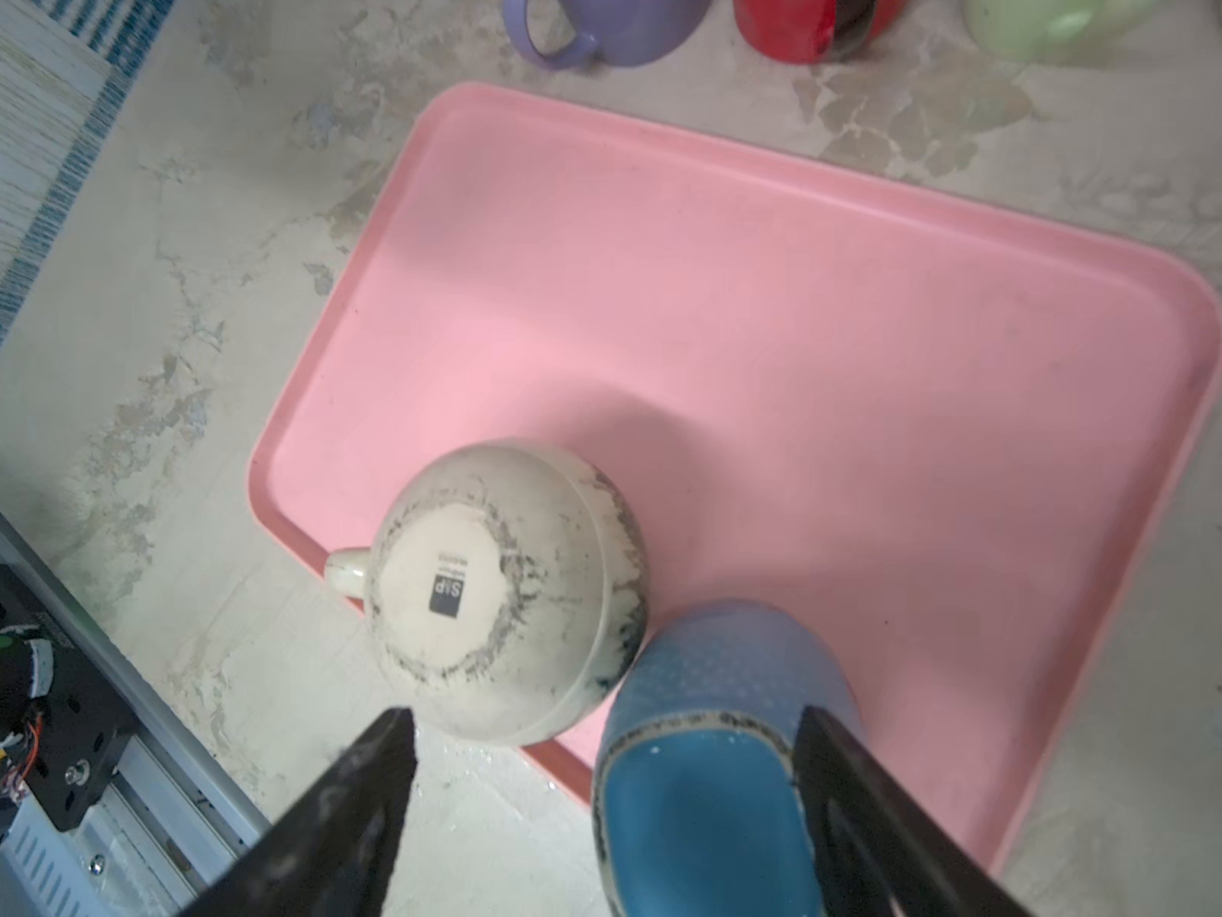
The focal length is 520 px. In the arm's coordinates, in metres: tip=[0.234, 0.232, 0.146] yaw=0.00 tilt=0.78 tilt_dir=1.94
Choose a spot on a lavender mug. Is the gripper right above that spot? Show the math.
Lavender mug: at (632, 33)
Spot straight below the gripper: (635, 717)
Offset right in the image ≈ -0.017 m
Offset up in the image ≈ 0.278 m
Image right, in the arm's axes = (cos(yaw), sin(yaw)) = (cos(0.00), sin(0.00)) = (1.000, 0.000)
Image up, in the arm's axes = (-sin(yaw), cos(yaw)) = (0.000, 1.000)
Move = offset right × image right + offset up × image up = -0.017 × (1.000, 0.000) + 0.278 × (0.000, 1.000) = (-0.017, 0.278) m
Target = tip + move = (0.234, 0.232) + (-0.017, 0.278) = (0.217, 0.510) m
Length of the move = √((-0.017)² + 0.278²) = 0.279 m
Lined up (within 0.02 m)? 0.279 ≥ 0.02, so no
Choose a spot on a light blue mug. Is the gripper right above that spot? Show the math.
Light blue mug: at (703, 845)
Spot straight below the gripper: (635, 717)
Offset right in the image ≈ 0.014 m
Offset up in the image ≈ -0.022 m
Image right, in the arm's axes = (cos(yaw), sin(yaw)) = (cos(0.00), sin(0.00)) = (1.000, 0.000)
Image up, in the arm's axes = (-sin(yaw), cos(yaw)) = (0.000, 1.000)
Move = offset right × image right + offset up × image up = 0.014 × (1.000, 0.000) + (-0.022) × (0.000, 1.000) = (0.014, -0.022) m
Target = tip + move = (0.234, 0.232) + (0.014, -0.022) = (0.248, 0.210) m
Length of the move = √(0.014² + (-0.022)²) = 0.026 m
Lined up (within 0.02 m)? 0.026 ≥ 0.02, so no
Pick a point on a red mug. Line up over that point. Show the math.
Red mug: at (794, 30)
Spot straight below the gripper: (635, 717)
Offset right in the image ≈ 0.057 m
Offset up in the image ≈ 0.251 m
Image right, in the arm's axes = (cos(yaw), sin(yaw)) = (cos(0.00), sin(0.00)) = (1.000, 0.000)
Image up, in the arm's axes = (-sin(yaw), cos(yaw)) = (0.000, 1.000)
Move = offset right × image right + offset up × image up = 0.057 × (1.000, 0.000) + 0.251 × (0.000, 1.000) = (0.057, 0.251) m
Target = tip + move = (0.234, 0.232) + (0.057, 0.251) = (0.291, 0.483) m
Length of the move = √(0.057² + 0.251²) = 0.257 m
Lined up already (within 0.02 m)? 0.257 ≥ 0.02, so no
